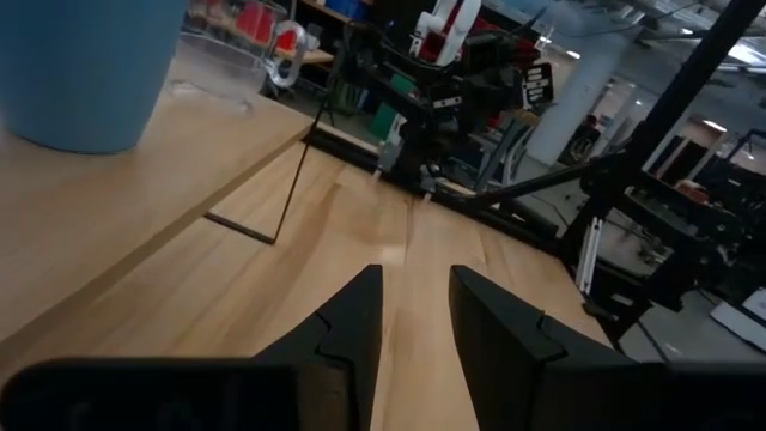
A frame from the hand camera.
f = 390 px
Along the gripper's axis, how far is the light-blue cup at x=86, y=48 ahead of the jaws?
Roughly 0.070 meters.
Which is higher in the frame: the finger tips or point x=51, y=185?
In the frame, point x=51, y=185 appears higher than the finger tips.
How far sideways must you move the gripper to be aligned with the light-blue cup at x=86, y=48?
Something like 0.130 meters left.
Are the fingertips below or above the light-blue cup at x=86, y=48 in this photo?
The fingertips appear below the light-blue cup at x=86, y=48 in the photo.
